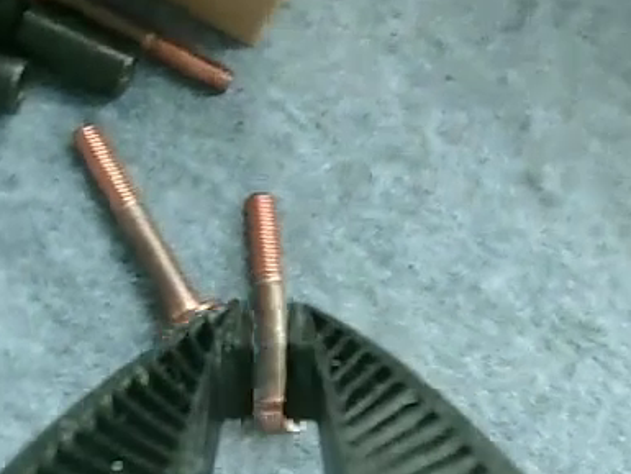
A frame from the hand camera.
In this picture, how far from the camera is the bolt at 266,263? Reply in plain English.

In this image, the depth of the bolt at 266,263 is roughly 23.3 cm.

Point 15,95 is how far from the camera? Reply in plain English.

Point 15,95 has a depth from the camera of 21.5 cm.

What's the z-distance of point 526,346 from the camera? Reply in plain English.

The distance between the lens and point 526,346 is 26.2 cm.

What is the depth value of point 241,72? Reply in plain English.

The distance from the camera to point 241,72 is 24.9 cm.

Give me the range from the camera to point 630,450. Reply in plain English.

Along the camera's viewing axis, point 630,450 is 26.8 cm out.

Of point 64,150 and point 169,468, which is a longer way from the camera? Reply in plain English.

Of the pair point 64,150 and point 169,468, the one farther out is point 64,150.

